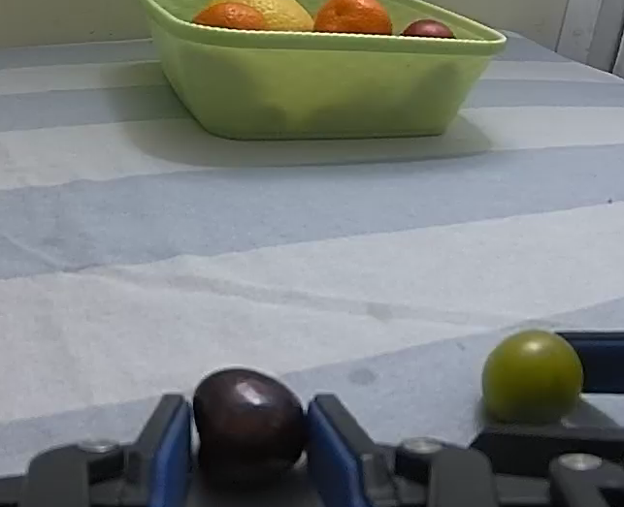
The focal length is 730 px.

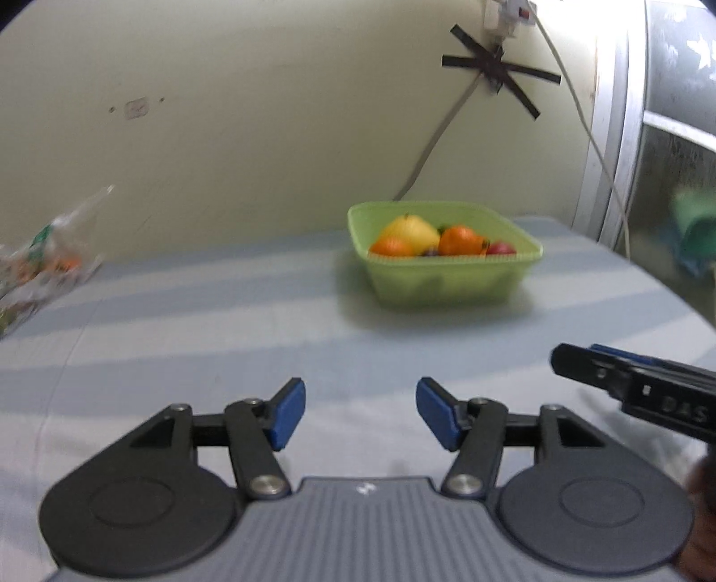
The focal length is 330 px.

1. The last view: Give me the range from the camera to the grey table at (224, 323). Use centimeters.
27.1
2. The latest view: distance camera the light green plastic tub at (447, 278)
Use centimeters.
25.9
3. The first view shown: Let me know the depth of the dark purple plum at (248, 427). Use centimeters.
14.6
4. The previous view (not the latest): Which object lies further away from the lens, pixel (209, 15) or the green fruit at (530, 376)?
pixel (209, 15)
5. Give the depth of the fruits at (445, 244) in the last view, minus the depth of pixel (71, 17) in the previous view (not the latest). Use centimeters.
-19.6
